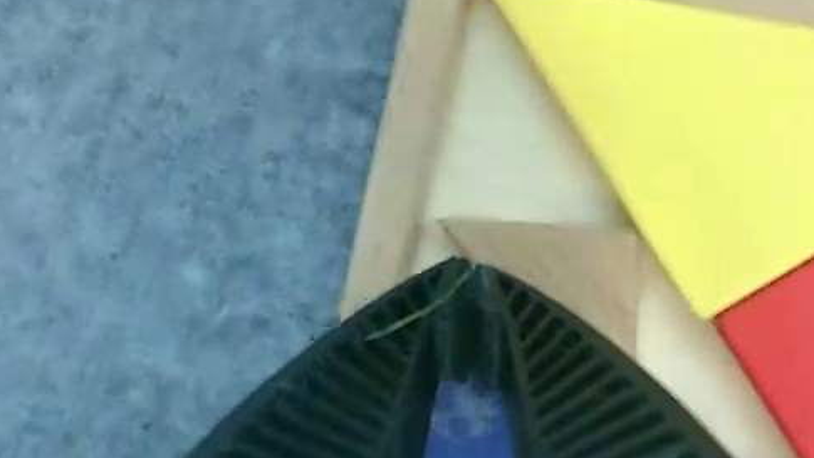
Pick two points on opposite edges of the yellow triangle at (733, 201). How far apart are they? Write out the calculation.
Physical size: about 4.8 cm
Edges: (713, 316), (765, 20)
Size in pixels = sqrt((765 - 713)^2 + (316 - 20)^2) = 301 px
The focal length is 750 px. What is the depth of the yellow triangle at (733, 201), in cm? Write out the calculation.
Depth = focal length * physical size / size in pixels = 750 * 4.8 / 301 = 12.0 cm
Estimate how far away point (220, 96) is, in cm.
14.9
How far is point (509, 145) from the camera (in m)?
0.135
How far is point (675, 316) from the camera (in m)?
0.129
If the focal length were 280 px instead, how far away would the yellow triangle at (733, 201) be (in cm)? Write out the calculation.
Depth = focal length * physical size / size in pixels = 280 * 4.8 / 301 = 4.5 cm
